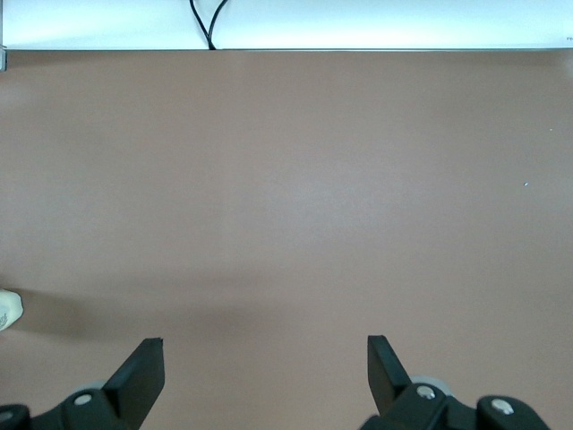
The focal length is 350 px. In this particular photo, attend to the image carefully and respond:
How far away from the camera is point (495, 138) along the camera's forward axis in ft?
2.179

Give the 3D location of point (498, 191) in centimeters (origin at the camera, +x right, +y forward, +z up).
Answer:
(40.2, 66.0, 4.8)

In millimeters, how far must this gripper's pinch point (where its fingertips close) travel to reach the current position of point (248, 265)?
484

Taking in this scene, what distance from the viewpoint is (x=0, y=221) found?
63.5 centimetres

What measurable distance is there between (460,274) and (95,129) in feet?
2.432

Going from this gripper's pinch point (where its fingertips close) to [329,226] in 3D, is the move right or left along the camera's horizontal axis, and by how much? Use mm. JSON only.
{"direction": "right", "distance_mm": 86}

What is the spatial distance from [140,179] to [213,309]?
10.93 inches

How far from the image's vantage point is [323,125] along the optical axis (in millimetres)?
657

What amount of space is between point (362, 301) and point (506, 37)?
587 mm

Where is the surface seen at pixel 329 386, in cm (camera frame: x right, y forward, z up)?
(7.5, 63.7, -31.4)

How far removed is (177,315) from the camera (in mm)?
636

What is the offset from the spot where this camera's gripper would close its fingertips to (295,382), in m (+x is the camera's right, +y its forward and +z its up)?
(0.022, 0.472, -0.246)

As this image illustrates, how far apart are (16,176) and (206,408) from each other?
21.94 inches

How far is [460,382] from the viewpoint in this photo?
64.3 cm

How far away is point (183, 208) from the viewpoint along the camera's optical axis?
25.37 inches

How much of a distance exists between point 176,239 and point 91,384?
30.6 centimetres

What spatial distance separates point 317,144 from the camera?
25.79 inches

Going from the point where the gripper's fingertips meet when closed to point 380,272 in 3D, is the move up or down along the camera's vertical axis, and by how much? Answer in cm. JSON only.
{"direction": "down", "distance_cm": 4.6}

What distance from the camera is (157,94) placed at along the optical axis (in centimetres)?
65.2

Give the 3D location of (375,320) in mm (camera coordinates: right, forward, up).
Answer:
(162, 644, -193)

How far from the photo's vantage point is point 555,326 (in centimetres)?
65.2

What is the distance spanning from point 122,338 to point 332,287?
39.9 centimetres
